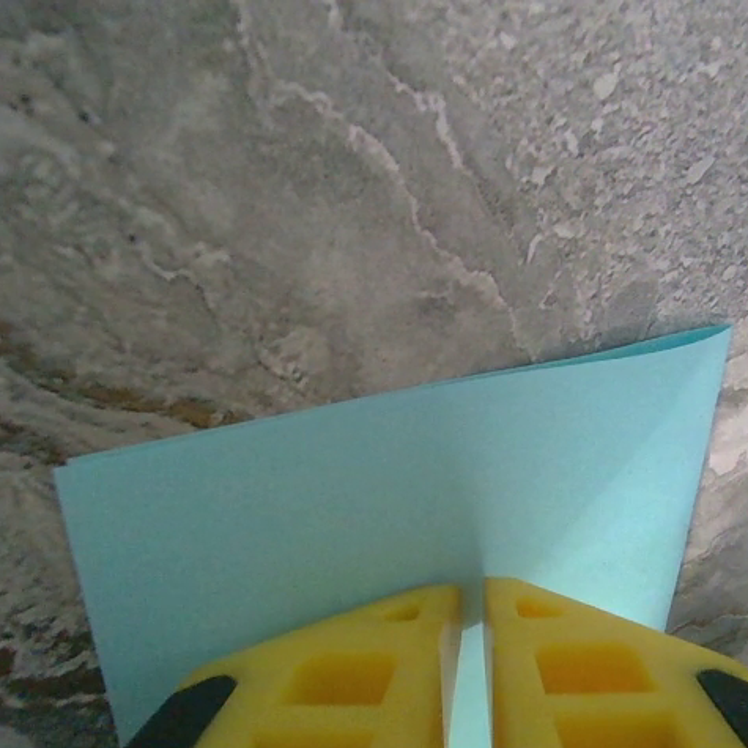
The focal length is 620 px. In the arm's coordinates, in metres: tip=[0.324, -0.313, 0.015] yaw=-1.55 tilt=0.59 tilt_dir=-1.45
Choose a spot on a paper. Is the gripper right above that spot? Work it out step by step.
Paper: at (550, 476)
Going straight down, the gripper lands at: (459, 610)
Gap right in the image ≈ 0.015 m
Gap up in the image ≈ 0.019 m
Image right, in the arm's axes = (cos(yaw), sin(yaw)) = (cos(-1.55), sin(-1.55)) = (0.021, -1.000)
Image up, in the arm's axes = (-sin(yaw), cos(yaw)) = (1.000, 0.021)
Move = gap right · image right + gap up · image up = 0.015 · (0.021, -1.000) + 0.019 · (1.000, 0.021) = (0.019, -0.015) m
Goal = tip + move = (0.324, -0.313) + (0.019, -0.015) = (0.343, -0.328) m
Length of the move = √(0.019² + (-0.015)²) = 0.024 m
Lined up (within 0.02 m)? 0.024 ≥ 0.02, so no
